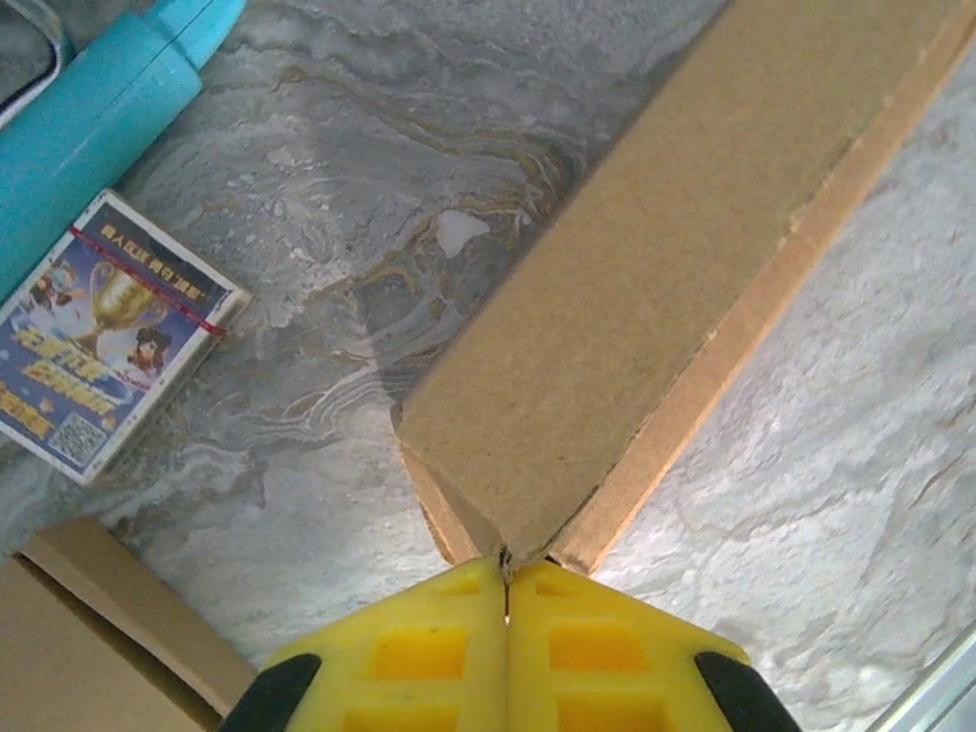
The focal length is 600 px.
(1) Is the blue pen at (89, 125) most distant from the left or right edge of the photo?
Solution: right
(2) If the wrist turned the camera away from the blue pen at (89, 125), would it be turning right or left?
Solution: right
